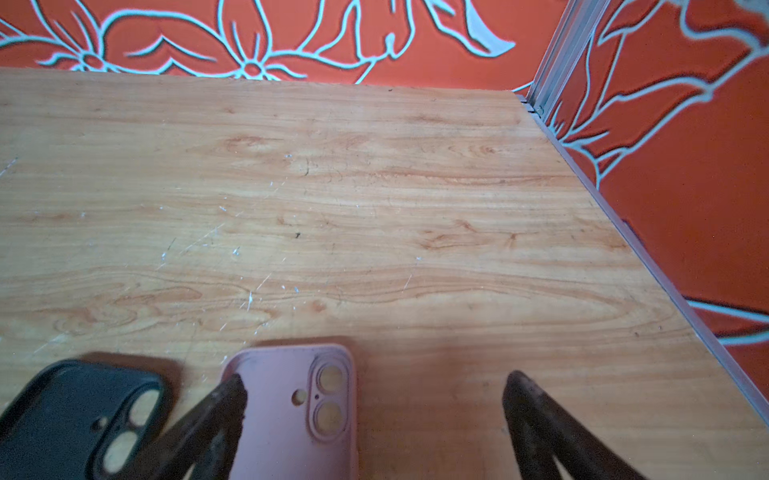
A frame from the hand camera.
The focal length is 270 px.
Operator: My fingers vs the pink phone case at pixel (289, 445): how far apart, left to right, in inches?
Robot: Roughly 1.6 inches left.
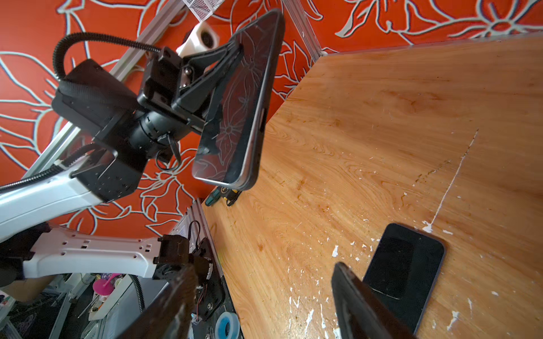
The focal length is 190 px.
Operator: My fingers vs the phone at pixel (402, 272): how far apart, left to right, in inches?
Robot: Roughly 7.6 inches right.
